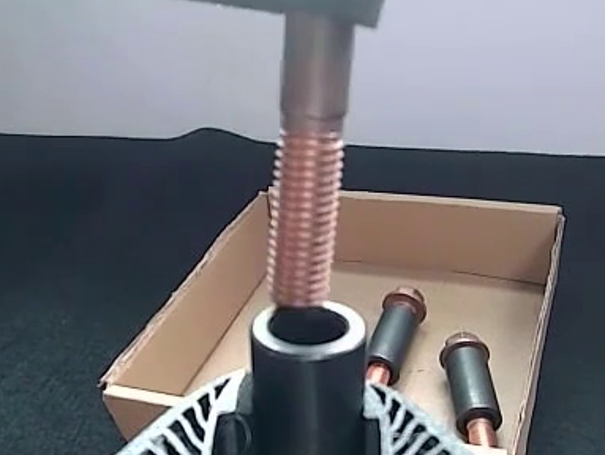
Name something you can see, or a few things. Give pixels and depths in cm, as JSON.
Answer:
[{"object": "cardboard box", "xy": [441, 233], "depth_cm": 36.6}]

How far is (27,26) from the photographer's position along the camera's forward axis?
55.9 centimetres

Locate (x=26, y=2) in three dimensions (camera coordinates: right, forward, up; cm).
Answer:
(-20.2, 54.7, 16.4)

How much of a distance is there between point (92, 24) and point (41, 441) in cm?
32.5

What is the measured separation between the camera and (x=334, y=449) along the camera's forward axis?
0.118m

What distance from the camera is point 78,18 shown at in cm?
53.9

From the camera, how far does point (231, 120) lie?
53.8 centimetres

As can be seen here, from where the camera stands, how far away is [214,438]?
0.110 m

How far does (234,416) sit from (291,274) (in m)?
0.026

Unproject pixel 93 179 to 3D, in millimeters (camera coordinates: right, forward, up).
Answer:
(-154, 541, 35)

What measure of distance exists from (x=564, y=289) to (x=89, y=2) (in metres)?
0.381

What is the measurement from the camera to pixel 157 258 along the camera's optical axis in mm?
433

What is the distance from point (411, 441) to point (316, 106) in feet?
0.175

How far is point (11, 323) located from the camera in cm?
40.1

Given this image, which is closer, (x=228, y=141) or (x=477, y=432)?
(x=477, y=432)

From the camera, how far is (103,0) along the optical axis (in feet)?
1.713

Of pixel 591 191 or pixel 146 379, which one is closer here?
pixel 146 379

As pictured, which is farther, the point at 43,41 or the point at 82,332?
the point at 43,41
